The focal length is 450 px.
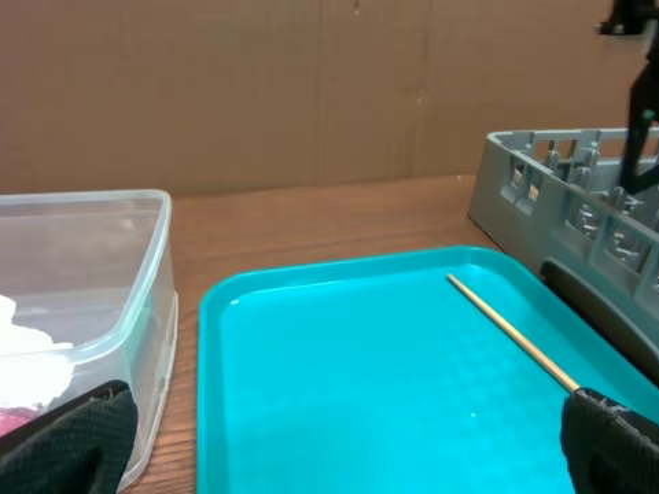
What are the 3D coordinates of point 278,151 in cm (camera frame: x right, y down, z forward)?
(-6.8, -12.7, 60.0)

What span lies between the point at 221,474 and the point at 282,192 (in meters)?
0.411

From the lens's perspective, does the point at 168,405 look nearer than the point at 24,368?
No

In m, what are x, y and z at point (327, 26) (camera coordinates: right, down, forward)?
(-0.002, -0.266, 0.538)

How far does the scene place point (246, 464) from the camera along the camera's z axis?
26.6 centimetres

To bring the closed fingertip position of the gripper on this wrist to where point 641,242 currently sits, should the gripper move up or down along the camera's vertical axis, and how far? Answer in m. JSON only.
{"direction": "up", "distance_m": 0.038}

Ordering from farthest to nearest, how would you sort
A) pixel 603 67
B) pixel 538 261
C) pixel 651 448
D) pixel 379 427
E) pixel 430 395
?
1. pixel 603 67
2. pixel 538 261
3. pixel 430 395
4. pixel 379 427
5. pixel 651 448

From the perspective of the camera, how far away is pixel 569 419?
0.091 metres

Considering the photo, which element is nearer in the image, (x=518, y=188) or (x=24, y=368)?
(x=24, y=368)

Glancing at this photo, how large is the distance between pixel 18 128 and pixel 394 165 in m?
0.467

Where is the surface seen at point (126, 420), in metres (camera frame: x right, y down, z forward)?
(-0.042, 0.036, 0.094)

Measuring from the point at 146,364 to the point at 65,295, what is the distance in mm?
166

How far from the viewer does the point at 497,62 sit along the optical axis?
23.89 inches

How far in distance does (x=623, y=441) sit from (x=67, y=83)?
1.955 feet

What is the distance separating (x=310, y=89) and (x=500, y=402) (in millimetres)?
433

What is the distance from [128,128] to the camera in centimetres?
54.6

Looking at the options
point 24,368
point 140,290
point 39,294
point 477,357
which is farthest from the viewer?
point 39,294

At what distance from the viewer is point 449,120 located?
63.2cm

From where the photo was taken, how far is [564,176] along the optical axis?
55.7 cm

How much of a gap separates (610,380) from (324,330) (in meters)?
0.220

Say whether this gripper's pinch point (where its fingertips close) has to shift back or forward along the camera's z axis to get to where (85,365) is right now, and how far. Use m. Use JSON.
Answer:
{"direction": "forward", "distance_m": 0.107}

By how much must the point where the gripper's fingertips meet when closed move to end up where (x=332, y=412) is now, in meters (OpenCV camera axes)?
(-0.001, 0.076, 0.202)

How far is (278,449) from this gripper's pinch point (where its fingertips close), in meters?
0.204

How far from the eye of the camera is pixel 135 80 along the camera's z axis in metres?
0.523

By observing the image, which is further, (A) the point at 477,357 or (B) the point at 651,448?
(A) the point at 477,357

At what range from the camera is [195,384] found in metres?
0.322

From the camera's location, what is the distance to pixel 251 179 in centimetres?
61.1
